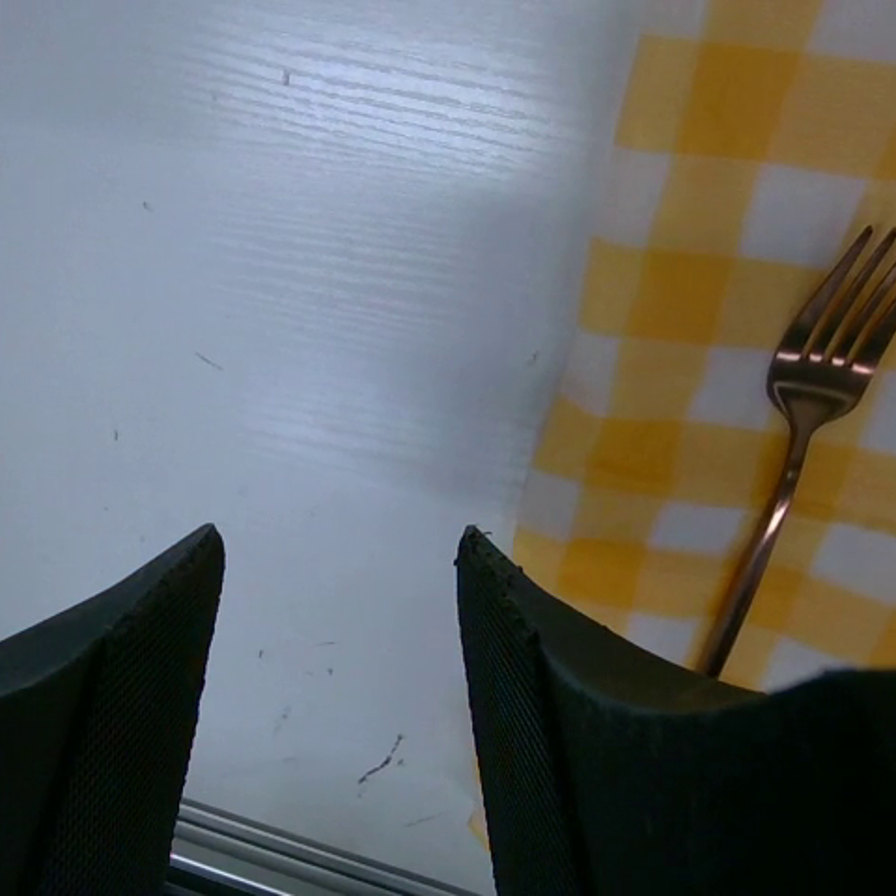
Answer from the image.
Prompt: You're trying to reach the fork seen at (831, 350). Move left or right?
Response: Right, judging by the image.

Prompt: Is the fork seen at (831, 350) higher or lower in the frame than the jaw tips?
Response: In the frame, the fork seen at (831, 350) appears higher than the jaw tips.

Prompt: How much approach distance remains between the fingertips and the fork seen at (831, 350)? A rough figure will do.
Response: Roughly 8 cm ahead of the tips.

